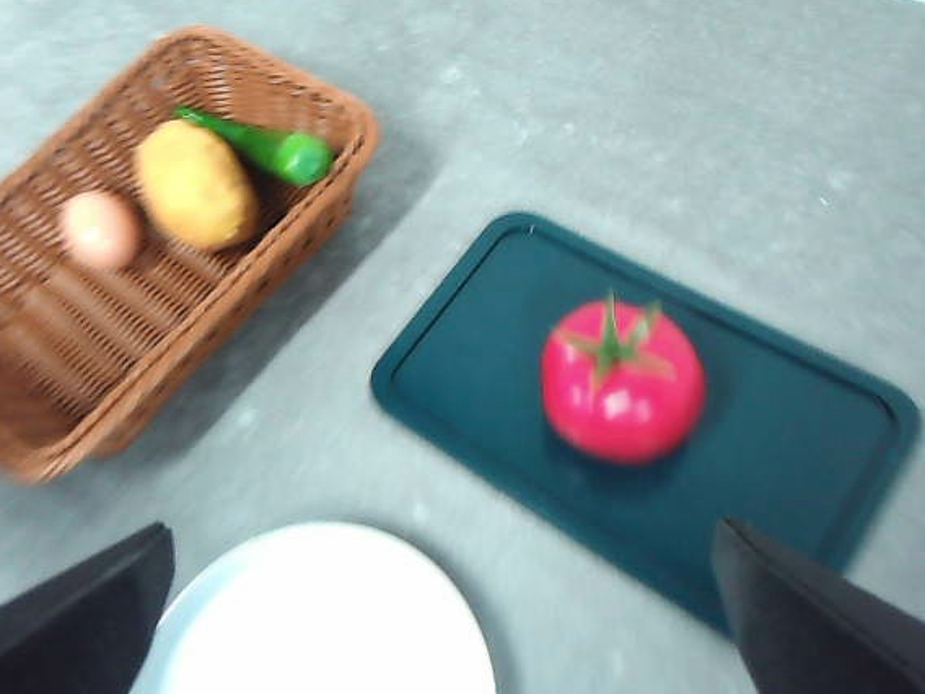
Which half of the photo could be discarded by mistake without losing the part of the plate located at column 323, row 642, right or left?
right
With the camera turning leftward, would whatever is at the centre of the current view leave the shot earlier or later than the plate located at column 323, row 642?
earlier
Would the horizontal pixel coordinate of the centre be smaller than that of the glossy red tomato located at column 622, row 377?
yes
